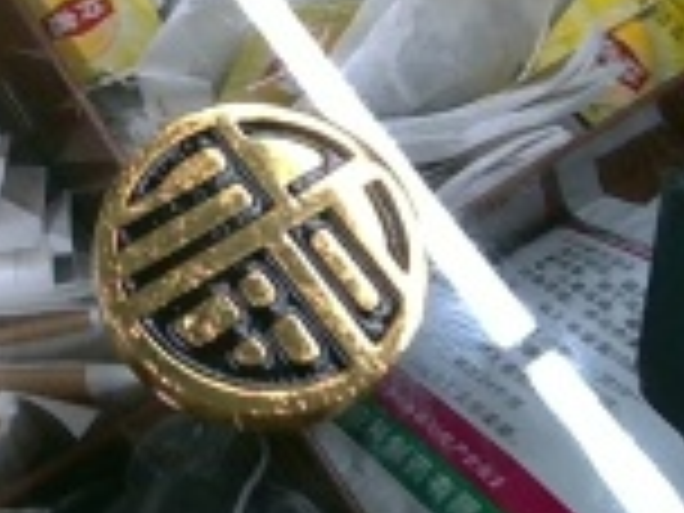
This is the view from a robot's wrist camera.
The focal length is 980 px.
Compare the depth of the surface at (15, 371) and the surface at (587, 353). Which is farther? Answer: The surface at (587, 353).
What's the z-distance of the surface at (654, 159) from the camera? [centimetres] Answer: 18.9 cm.
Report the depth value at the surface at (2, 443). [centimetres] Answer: 11.4 cm.
